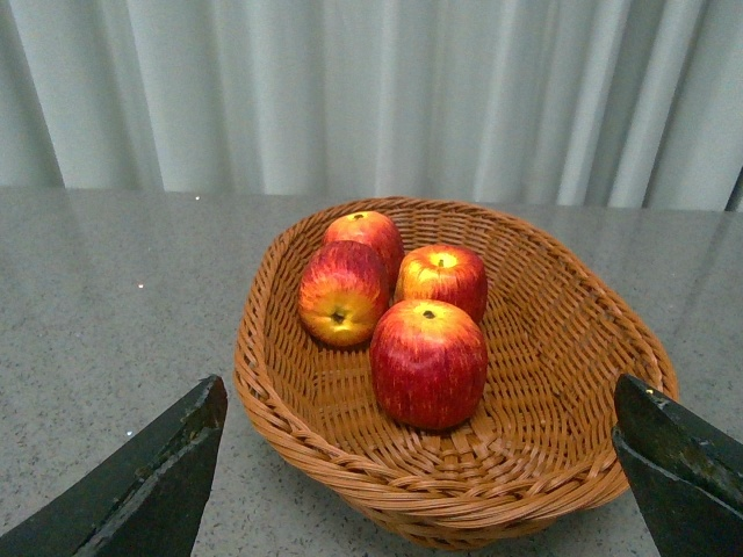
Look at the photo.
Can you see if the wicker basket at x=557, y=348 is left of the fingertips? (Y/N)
N
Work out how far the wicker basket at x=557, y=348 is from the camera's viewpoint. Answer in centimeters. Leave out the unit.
31.9
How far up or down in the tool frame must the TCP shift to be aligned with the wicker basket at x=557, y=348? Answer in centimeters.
down: 12.8
